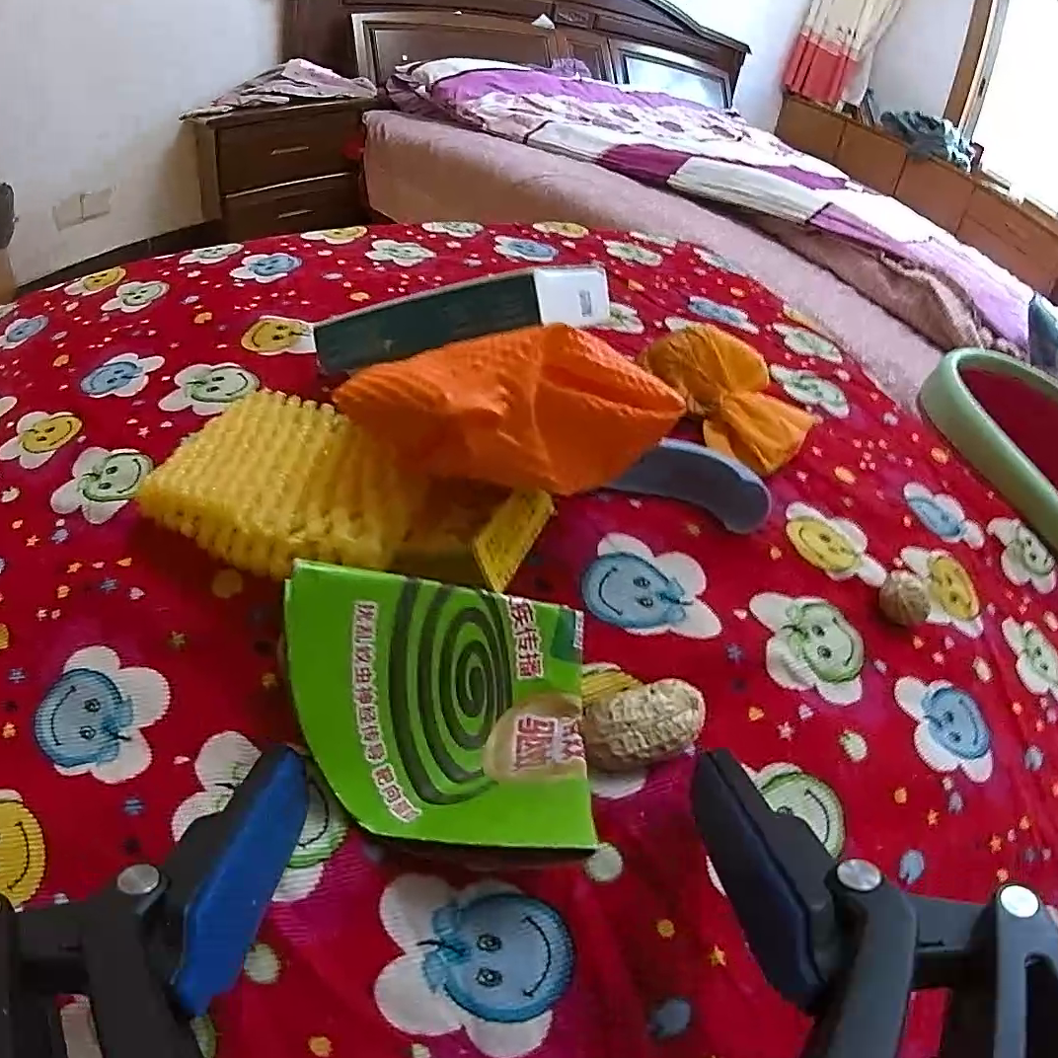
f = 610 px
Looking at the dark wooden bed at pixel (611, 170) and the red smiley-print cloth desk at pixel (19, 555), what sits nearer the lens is the red smiley-print cloth desk.
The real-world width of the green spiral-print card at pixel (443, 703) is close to 5.7 cm.
